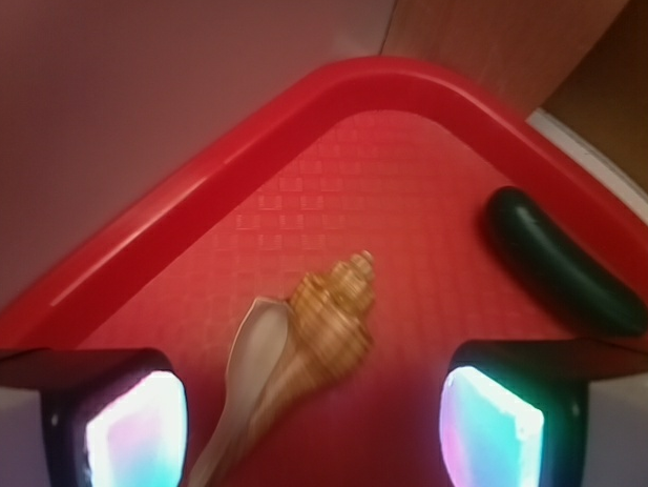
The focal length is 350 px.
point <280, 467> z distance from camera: 10.5 centimetres
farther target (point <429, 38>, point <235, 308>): point <429, 38>
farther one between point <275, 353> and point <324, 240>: point <324, 240>
